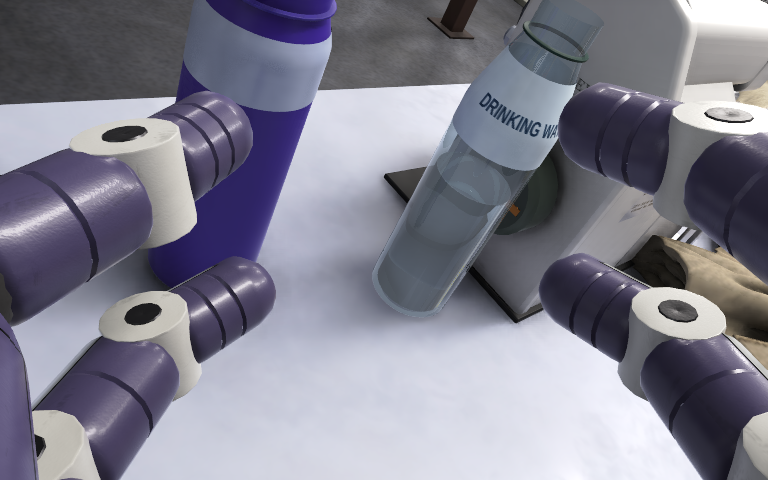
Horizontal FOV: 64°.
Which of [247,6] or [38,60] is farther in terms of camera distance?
[38,60]

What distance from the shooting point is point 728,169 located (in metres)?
0.133

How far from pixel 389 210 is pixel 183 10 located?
6.801ft

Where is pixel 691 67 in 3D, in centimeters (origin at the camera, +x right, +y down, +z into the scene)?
(21.9, -12.3, 43.6)

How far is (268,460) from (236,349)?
3.08 inches

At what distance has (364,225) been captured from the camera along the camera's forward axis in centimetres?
54.4

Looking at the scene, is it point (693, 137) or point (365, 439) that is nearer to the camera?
point (693, 137)

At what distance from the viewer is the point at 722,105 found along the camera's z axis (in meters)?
0.156

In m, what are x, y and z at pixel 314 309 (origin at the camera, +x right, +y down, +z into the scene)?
(-0.051, 0.051, 0.451)

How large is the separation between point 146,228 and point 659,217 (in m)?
0.557

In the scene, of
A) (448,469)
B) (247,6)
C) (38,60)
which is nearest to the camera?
(247,6)

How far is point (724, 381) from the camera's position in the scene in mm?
153

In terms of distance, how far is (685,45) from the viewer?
387 millimetres

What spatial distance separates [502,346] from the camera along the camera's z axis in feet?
1.636

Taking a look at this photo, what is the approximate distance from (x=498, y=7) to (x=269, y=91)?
3916mm

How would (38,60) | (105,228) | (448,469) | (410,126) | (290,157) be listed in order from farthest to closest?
1. (38,60)
2. (410,126)
3. (448,469)
4. (290,157)
5. (105,228)

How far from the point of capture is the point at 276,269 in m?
0.466

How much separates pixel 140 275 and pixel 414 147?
1.153ft

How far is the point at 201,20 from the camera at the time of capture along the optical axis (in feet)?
0.992

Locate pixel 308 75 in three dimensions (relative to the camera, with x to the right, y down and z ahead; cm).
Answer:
(-4.0, -8.6, 32.1)

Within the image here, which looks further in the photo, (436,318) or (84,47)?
(84,47)

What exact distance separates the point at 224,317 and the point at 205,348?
0.037ft

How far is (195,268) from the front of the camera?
396 millimetres
